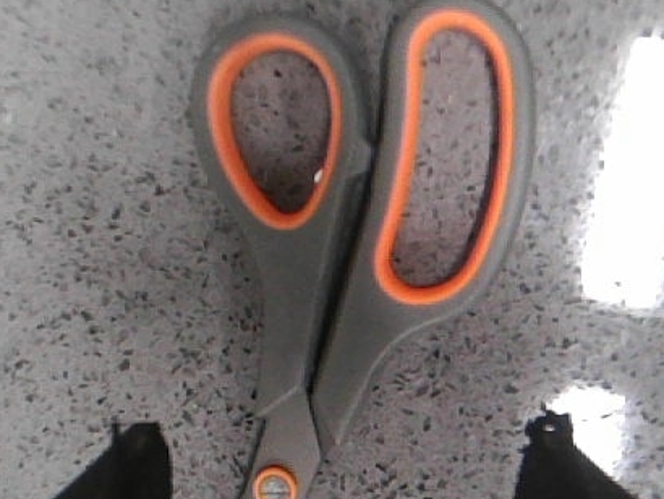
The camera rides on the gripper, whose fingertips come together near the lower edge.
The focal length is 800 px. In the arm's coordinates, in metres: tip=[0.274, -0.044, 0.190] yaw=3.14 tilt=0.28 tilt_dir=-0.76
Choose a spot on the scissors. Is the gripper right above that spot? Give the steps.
Scissors: pixel (339, 305)
Going straight down, the gripper lands at: (398, 355)
Error right in the picture ≈ -0.014 m
Error up in the picture ≈ 0.010 m
Picture right, in the arm's axes = (cos(yaw), sin(yaw)) = (cos(3.14), sin(3.14)) = (-1.000, 0.002)
Picture up, in the arm's axes = (-sin(yaw), cos(yaw)) = (-0.002, -1.000)
Move = error right × picture right + error up × picture up = -0.014 × (-1.000, 0.002) + 0.010 × (-0.002, -1.000) = (0.014, -0.010) m
Target = tip + move = (0.274, -0.044) + (0.014, -0.010) = (0.288, -0.054) m
Distance to move = √(0.014² + (-0.010)²) = 0.017 m
Lined up (within 0.02 m)? 0.017 < 0.02, so yes
